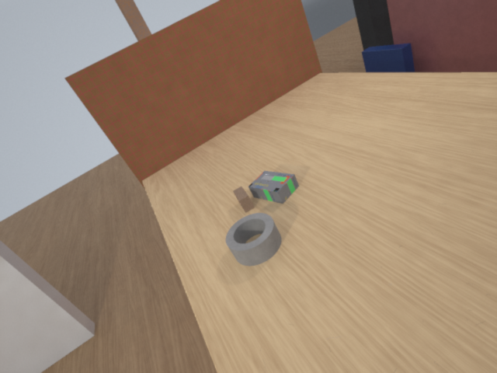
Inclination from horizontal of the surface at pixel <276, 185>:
0 degrees
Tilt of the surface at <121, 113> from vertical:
0 degrees
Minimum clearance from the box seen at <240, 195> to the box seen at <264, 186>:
0.015 m
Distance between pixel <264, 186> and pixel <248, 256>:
0.232 m
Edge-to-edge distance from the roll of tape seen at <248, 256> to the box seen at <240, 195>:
0.085 m
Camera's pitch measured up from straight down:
61 degrees
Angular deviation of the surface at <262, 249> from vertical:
0 degrees
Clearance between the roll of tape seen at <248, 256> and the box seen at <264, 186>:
0.085 m
